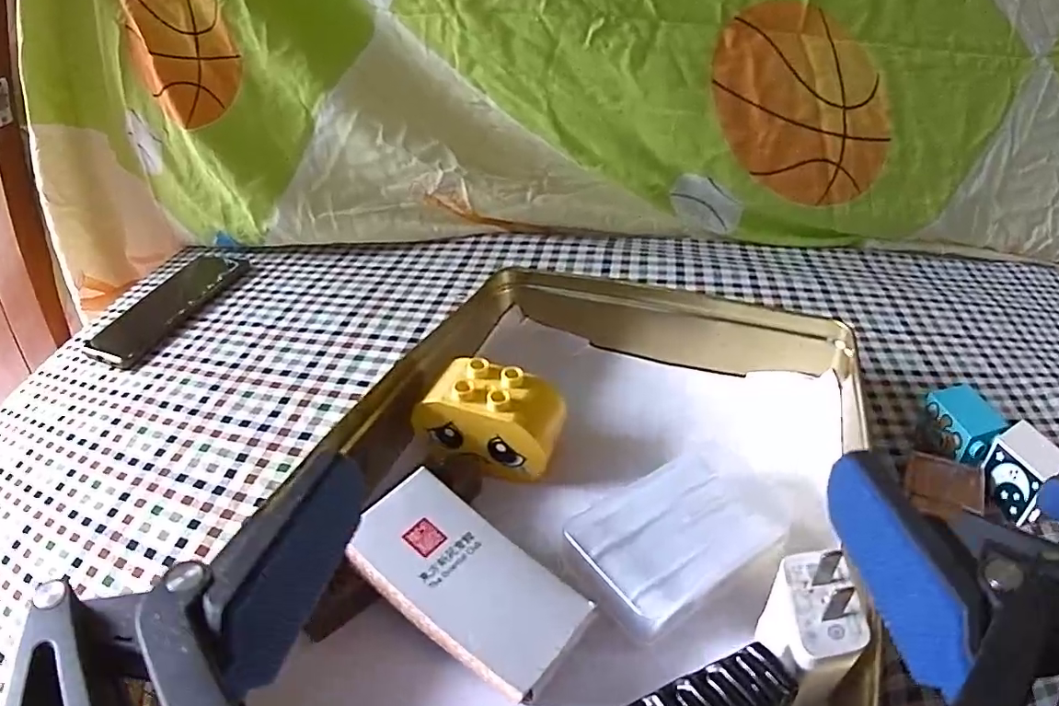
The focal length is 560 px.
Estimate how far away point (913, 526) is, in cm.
7.6
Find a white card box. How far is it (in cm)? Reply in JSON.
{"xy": [467, 578], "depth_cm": 15.5}
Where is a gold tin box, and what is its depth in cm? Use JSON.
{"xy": [849, 403], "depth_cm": 23.3}
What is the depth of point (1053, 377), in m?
0.298
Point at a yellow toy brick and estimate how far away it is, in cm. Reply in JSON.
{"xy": [488, 419], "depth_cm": 22.1}
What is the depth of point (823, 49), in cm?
36.6
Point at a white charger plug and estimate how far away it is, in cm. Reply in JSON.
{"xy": [817, 615], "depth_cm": 13.0}
